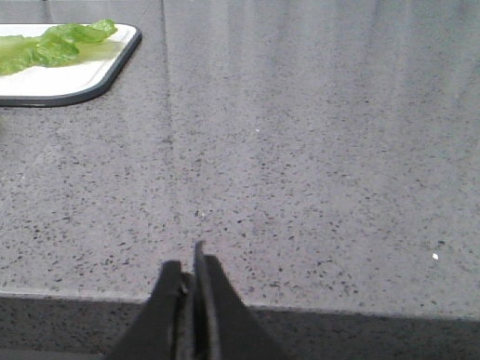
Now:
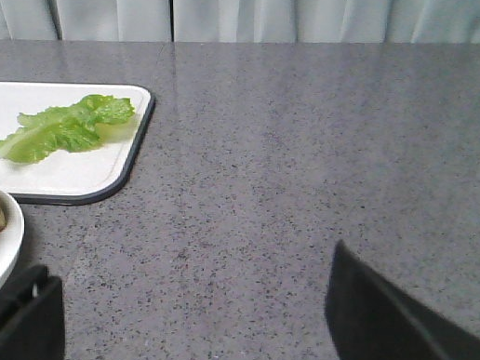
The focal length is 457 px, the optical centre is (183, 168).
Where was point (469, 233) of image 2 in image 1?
out of view
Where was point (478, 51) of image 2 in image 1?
[476, 0]
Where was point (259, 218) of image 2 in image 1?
[252, 112]
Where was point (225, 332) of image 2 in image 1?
[215, 196]
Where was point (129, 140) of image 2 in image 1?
[112, 59]
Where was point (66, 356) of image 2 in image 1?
[28, 218]
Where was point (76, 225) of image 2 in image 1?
[49, 121]
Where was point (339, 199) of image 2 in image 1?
[340, 97]
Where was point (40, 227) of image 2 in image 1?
[8, 123]
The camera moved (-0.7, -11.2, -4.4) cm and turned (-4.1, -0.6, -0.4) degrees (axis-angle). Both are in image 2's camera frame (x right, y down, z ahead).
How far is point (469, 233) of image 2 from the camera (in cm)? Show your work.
Match in image 1: out of view, so can't triangulate
Estimated depth ≈ 37.5 cm
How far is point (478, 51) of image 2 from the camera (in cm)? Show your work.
Match in image 1: (476, 0)
Lens distortion: small
With the camera's turn undone = (476, 0) rotated by (4.1, 0.6, 0.4) degrees = (493, -37)
Parallax in y = -37 - 51 = -88 px
Pixels from centre = -37 - 168 = -205 px
Depth = (focal length * move down - pixels from centre * move ahead) / parallax = (457 * (-11.2) - (-205) * (-4.4)) / (-88) = (-5118.4 - 902) / (-88) = -6020.4 / (-88) = 68.4 cm
